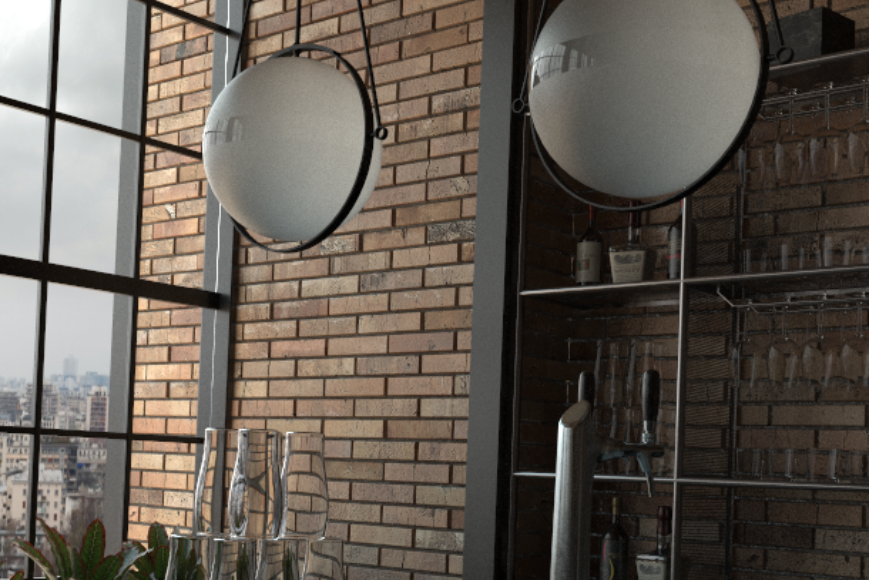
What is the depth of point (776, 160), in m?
3.650
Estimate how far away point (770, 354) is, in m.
3.633
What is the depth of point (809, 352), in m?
3.560
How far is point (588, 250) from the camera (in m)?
4.006
